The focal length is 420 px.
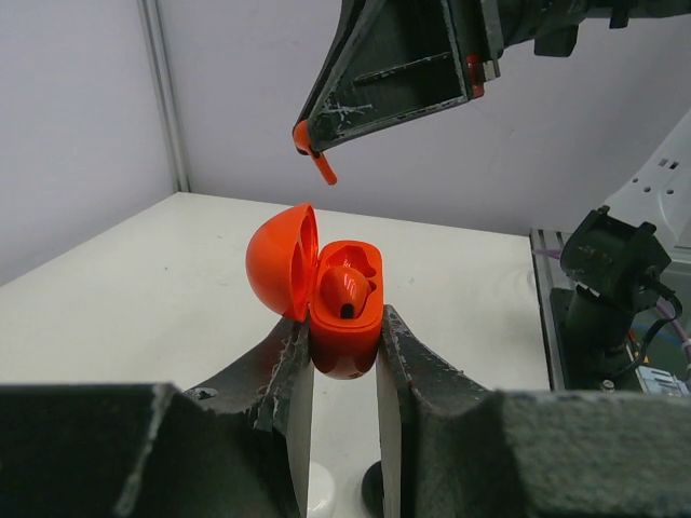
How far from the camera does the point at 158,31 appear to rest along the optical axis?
77.6 centimetres

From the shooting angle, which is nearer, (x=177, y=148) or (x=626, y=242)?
(x=626, y=242)

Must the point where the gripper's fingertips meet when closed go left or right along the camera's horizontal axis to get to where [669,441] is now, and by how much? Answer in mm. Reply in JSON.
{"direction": "right", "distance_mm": 24}

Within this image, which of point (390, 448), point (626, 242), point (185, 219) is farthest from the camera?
point (185, 219)

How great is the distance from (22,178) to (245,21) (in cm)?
43.8

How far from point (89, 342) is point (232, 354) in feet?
0.552

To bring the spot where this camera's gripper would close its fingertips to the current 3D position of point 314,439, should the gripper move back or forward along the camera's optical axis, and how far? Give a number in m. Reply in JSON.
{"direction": "forward", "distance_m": 0.219}

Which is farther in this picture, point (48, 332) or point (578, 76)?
point (578, 76)

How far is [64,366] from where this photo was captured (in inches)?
17.41

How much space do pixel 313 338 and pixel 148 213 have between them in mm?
778

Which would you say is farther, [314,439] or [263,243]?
[314,439]

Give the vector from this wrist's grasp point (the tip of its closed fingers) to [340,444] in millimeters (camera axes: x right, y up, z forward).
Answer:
(-5, -138, 215)

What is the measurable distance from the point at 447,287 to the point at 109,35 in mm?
687

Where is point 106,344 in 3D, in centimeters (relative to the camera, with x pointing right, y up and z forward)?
(-27.0, -9.2, 47.3)

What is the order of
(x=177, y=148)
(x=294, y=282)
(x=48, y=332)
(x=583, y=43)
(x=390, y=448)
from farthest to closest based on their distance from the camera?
(x=177, y=148), (x=583, y=43), (x=48, y=332), (x=294, y=282), (x=390, y=448)

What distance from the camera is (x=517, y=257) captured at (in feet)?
2.148

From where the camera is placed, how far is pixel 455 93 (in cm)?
20.5

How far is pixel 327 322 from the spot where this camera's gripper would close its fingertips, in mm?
39

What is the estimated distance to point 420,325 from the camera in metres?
0.508

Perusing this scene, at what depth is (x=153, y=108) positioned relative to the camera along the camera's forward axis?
818 mm

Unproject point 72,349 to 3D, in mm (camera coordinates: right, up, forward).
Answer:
(-303, -95, 466)

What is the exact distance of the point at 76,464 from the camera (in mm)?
30

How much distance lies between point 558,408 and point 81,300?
2.060ft

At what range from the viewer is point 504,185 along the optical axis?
733 mm

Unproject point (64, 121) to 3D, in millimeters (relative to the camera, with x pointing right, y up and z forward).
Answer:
(-435, 219, 646)

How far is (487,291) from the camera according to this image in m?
0.570

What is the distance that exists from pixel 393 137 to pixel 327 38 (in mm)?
198
